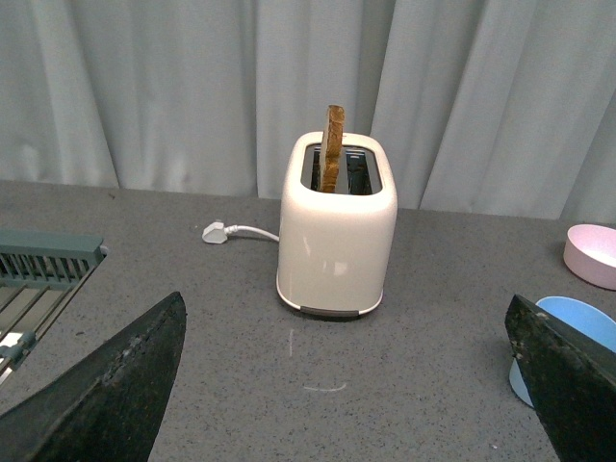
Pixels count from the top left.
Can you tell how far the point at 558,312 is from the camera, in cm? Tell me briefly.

The distance between the lens and the point at 558,312 is 40.8 centimetres.

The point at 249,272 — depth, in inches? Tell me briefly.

The estimated depth of the point at 249,272 from the camera is 21.5 inches.

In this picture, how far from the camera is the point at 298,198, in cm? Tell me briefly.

The point at 298,198 sits 40.5 centimetres from the camera.

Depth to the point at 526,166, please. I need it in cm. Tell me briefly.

The point at 526,166 sits 66.2 centimetres from the camera.

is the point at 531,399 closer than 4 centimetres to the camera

no

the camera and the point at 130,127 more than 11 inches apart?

yes

